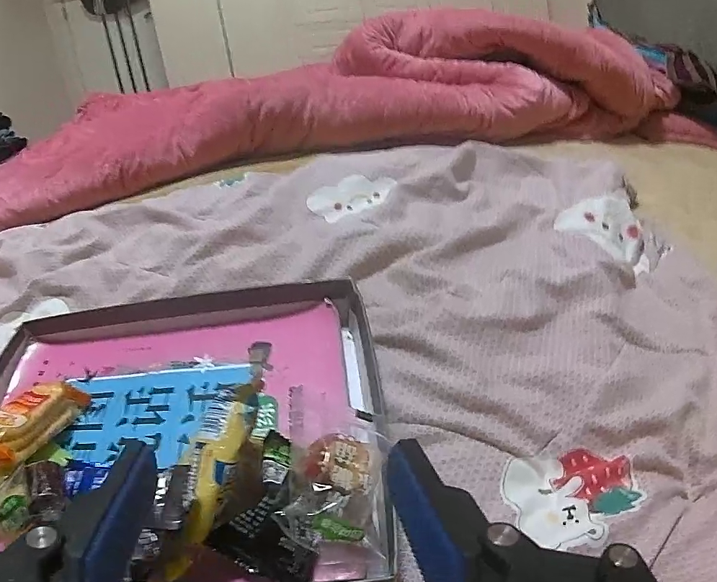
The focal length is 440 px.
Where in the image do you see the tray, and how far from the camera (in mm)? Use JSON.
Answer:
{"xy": [194, 301], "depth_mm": 336}

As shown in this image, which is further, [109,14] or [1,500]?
[109,14]

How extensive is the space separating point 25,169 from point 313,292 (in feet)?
2.38

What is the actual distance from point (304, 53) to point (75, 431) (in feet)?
8.34

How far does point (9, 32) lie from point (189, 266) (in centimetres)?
299.5

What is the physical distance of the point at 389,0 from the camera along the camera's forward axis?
2.17 metres

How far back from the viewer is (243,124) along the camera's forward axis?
685 mm

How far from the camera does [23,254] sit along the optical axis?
0.43 meters

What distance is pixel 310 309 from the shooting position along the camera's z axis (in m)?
0.34

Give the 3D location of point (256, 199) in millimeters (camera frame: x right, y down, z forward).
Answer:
(-116, -109, 504)

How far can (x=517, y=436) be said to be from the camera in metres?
0.25

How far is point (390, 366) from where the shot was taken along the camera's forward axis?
0.30 m

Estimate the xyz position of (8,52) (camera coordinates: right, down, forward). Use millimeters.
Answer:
(-2096, -1634, 1851)

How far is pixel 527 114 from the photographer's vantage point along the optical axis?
73.9cm

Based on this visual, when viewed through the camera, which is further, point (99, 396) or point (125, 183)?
point (125, 183)

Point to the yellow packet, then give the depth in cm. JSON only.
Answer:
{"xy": [220, 463], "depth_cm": 18.0}

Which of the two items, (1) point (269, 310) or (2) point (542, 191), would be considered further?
(2) point (542, 191)

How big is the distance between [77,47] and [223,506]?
3.60 meters

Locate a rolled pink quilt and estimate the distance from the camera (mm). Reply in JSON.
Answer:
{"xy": [353, 96], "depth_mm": 706}

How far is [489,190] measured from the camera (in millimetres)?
495
